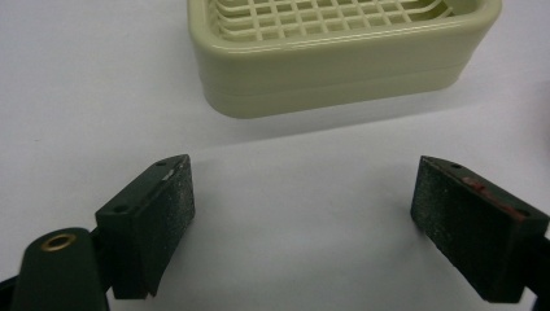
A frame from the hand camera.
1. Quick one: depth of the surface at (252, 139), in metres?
0.116 metres
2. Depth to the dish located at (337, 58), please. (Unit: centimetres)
10.3 centimetres
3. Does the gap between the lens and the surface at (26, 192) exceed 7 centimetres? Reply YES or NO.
YES
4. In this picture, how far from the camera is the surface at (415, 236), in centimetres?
9.6 centimetres
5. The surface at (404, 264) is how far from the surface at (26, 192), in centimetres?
13.8 centimetres
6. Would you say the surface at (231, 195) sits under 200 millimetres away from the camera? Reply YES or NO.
YES
